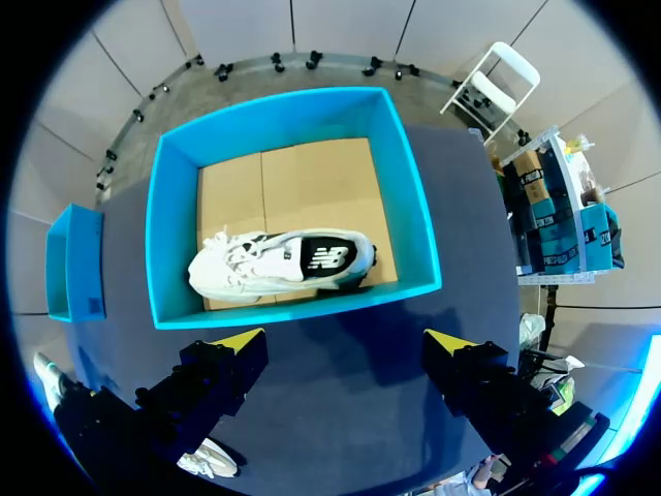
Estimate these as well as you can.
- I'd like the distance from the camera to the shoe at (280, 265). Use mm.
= 251
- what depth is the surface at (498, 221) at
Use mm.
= 409
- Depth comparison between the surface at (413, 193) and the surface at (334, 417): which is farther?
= surface at (334, 417)
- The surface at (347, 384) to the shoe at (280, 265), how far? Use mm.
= 255
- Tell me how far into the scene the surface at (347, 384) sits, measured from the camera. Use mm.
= 343
